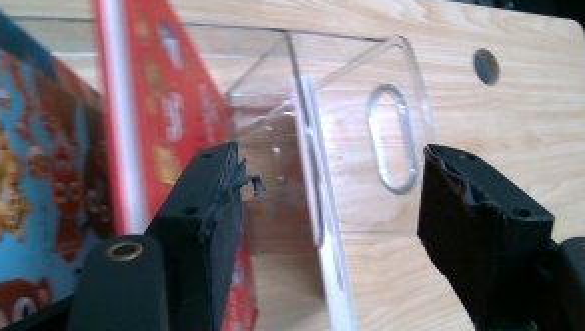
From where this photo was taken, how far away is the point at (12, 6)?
32.5 cm.
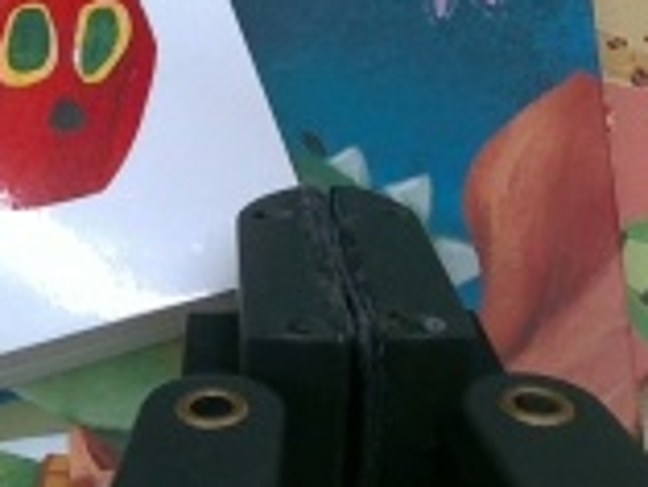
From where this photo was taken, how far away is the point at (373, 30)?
13.6 cm.
